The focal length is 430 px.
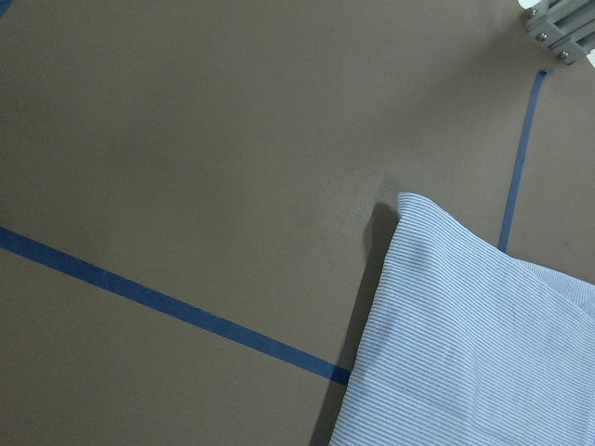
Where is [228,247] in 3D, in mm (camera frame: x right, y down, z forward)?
(-44, 14, 272)

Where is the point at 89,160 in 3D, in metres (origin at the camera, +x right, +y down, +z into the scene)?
(-0.120, -0.038, 0.250)

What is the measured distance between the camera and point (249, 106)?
297 millimetres

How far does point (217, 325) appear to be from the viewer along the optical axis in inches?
10.30

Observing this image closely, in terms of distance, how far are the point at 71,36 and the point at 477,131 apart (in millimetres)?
320

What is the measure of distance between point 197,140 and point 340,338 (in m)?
0.16

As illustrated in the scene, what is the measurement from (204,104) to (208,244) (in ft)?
0.31

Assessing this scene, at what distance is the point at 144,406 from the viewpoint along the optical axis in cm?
23.9

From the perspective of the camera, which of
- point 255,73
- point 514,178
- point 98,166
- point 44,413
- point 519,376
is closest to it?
point 44,413

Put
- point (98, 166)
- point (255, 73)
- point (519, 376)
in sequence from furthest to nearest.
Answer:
point (519, 376), point (255, 73), point (98, 166)

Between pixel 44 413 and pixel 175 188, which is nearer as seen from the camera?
pixel 44 413

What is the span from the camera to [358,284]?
12.15 inches

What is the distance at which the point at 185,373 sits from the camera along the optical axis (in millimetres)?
251

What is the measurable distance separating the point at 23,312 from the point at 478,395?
0.976ft

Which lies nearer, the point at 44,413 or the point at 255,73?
the point at 44,413

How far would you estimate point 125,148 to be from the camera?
0.850 feet

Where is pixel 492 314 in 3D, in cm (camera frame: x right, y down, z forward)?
(15.1, 6.9, 33.7)

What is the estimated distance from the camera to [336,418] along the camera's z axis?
0.28 metres

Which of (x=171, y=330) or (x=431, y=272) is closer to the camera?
(x=171, y=330)

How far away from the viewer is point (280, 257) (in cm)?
28.5

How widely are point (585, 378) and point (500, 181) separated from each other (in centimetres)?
18.6

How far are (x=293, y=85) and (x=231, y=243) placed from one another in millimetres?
126

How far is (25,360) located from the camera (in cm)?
22.1
